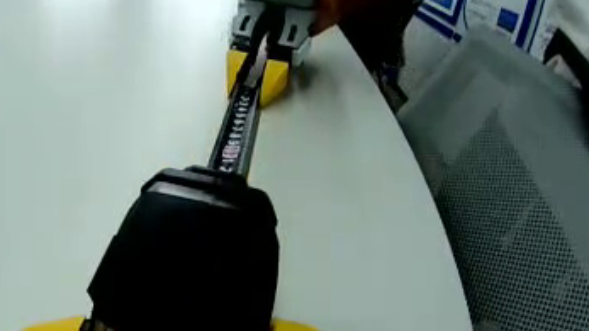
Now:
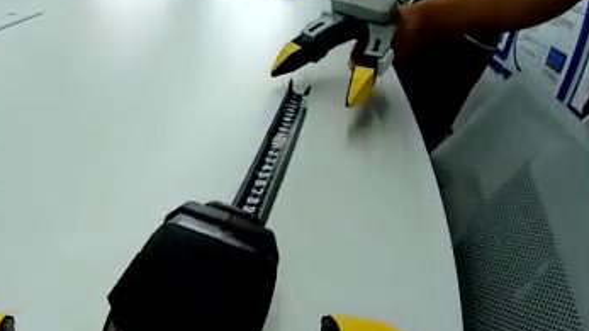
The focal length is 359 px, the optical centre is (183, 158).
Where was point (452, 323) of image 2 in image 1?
[448, 276]
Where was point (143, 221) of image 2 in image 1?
[113, 209]
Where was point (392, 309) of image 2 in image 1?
[387, 269]
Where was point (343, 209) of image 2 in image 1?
[318, 175]
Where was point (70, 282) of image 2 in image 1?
[44, 283]
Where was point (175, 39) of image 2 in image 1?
[124, 28]
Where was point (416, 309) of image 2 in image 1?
[410, 266]
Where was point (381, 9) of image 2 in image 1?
moved
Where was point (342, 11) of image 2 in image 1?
moved
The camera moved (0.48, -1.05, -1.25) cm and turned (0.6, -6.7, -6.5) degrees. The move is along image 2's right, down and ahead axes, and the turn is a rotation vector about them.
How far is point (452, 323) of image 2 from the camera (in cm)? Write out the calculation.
Same point in image 1: (448, 276)
Lens distortion: too large to triangulate
Depth by eye ≈ 17.2 cm
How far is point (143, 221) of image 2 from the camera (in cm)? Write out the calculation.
Same point in image 1: (113, 209)
Lens distortion: small
With the camera's turn undone = (113, 209) rotated by (-0.6, 6.7, 6.5) degrees = (150, 206)
Disparity in y = 206 - 221 = -15 px
Pixels from centre = 206 - 158 = 48 px
Depth = (focal length * move down - pixels from centre * move ahead) / disparity = (359 * (-1.05) - 48 * (-1.25)) / (-15) = (-376.95 - (-60)) / (-15) = -316.95 / (-15) = 21.1 cm
